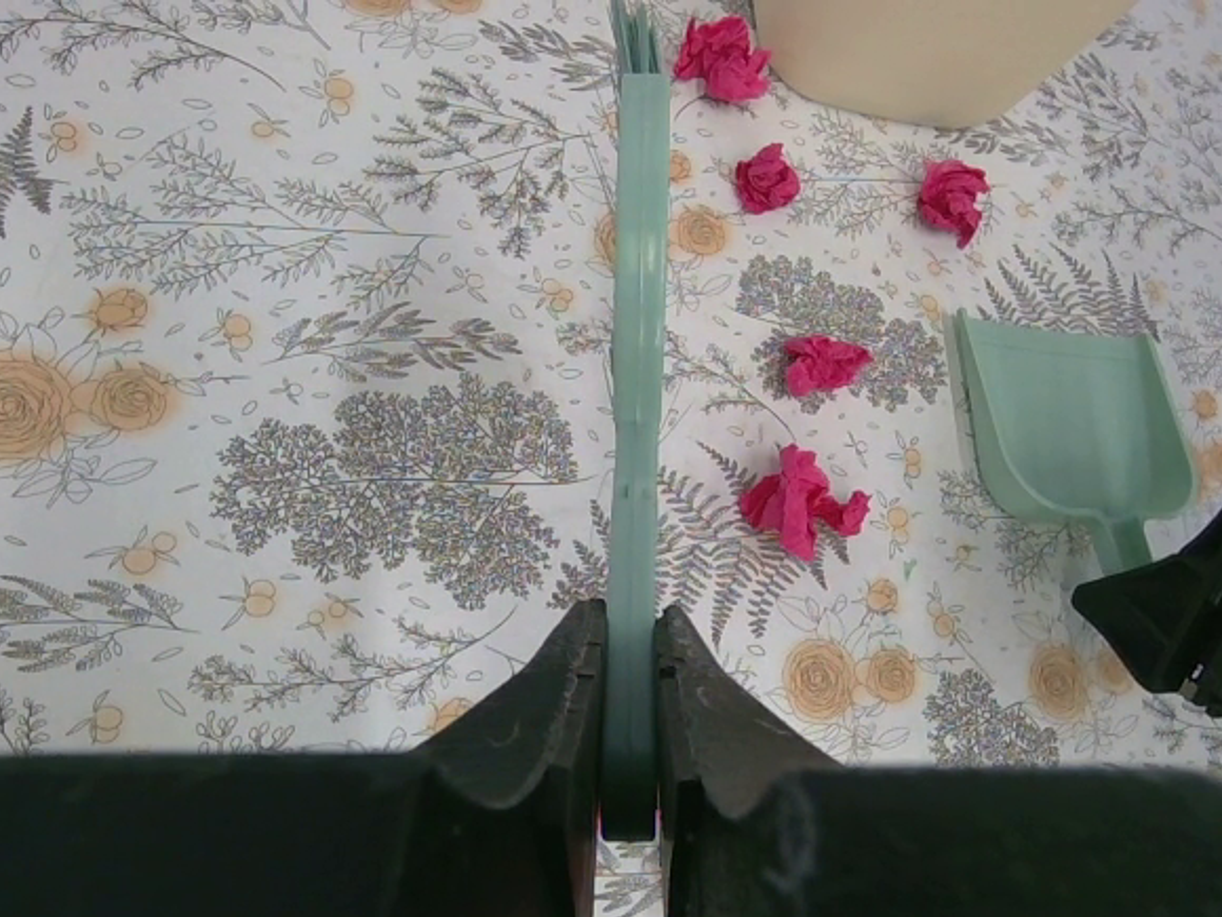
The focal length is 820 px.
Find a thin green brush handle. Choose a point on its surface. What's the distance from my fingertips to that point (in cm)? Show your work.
Where the fingertips would meet: pixel (628, 620), depth ≈ 14.9 cm
Thin green brush handle: pixel (643, 135), depth ≈ 15.1 cm
Ahead = object depth - fingertip depth = 15.1 - 14.9 = 0.2 cm
Right of the fingertips ≈ 0.3 cm
Down from the fingertips ≈ -8.9 cm
Straight-line distance = sqrt(ahead^2 + right^2 + down^2) = sqrt(0.2^2 + 0.3^2 + (-8.9)^2) = 8.9 cm
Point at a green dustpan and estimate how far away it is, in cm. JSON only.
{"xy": [1079, 441], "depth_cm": 48.2}
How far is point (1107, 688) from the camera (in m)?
0.452
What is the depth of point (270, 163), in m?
0.371
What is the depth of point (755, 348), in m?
0.428
